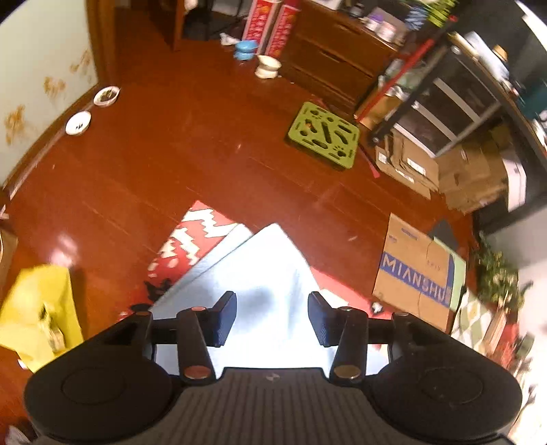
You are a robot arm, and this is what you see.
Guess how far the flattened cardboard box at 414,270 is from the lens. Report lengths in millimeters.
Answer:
about 985 mm
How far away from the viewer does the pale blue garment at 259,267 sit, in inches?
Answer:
about 10.2 in
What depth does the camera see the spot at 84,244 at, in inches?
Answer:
about 26.1 in
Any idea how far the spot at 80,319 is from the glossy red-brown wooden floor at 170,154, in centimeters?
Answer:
about 66.1 cm
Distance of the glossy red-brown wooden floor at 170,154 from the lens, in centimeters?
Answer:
about 86.1 cm
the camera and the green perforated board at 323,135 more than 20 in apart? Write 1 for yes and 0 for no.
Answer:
1
